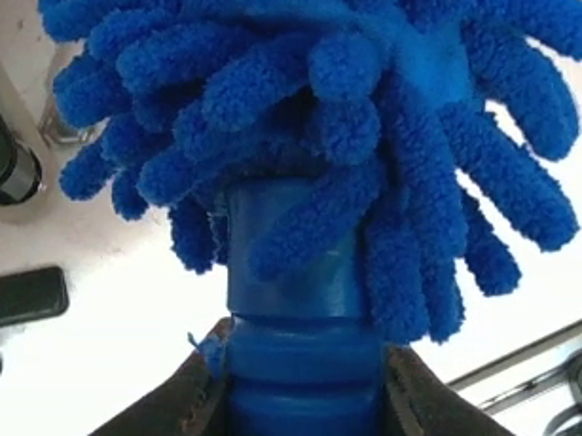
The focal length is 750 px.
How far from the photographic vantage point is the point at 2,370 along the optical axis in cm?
31.8

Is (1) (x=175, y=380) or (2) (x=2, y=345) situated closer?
(1) (x=175, y=380)

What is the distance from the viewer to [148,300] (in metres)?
0.33

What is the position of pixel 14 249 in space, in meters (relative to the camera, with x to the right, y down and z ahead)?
(-0.118, 0.014, 0.321)

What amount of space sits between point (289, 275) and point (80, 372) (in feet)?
0.79

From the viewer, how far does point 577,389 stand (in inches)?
13.65

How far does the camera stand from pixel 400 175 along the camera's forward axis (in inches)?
4.10

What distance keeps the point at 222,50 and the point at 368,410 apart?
56mm

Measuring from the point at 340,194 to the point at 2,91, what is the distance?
0.834 ft

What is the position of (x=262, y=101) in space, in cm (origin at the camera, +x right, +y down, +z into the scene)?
(-0.4, -1.5, 9.7)

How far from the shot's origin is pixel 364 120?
98 millimetres

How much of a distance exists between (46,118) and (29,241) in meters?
0.05

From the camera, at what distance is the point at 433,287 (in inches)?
4.32

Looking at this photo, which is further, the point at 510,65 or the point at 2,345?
the point at 2,345

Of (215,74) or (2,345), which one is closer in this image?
(215,74)

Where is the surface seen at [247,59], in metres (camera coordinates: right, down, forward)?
(-0.006, -0.020, 0.097)

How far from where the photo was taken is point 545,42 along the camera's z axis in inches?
4.18

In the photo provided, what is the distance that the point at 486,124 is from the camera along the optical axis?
106 mm

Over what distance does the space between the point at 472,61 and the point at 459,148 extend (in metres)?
0.01

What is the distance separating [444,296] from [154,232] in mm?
233

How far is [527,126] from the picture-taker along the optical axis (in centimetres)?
10.9
